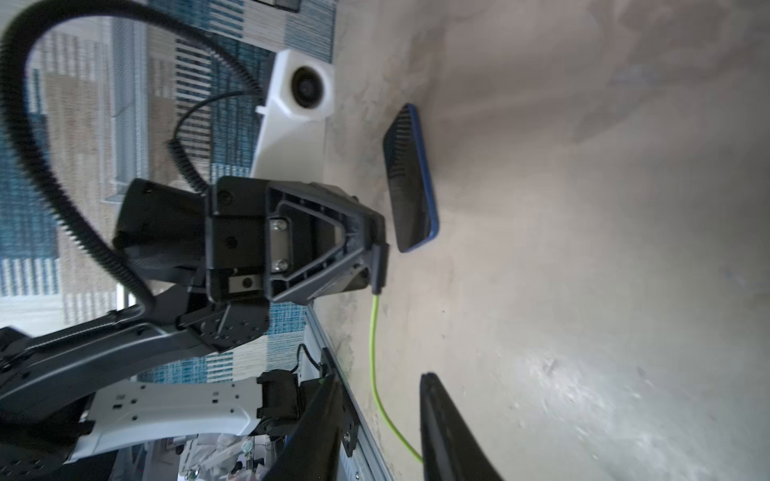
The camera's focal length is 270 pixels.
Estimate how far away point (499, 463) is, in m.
0.197
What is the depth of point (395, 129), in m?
0.333
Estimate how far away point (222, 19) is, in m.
0.582
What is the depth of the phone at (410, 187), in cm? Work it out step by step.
Physical size ~ 15.5 cm
Opposite edges: (399, 111), (419, 246)
Size in the image = sqrt((419 - 399)**2 + (246 - 111)**2) = 136 px
Distance = focal length * physical size / size in the image = 270 * 15.5 / 136 = 30.8 cm
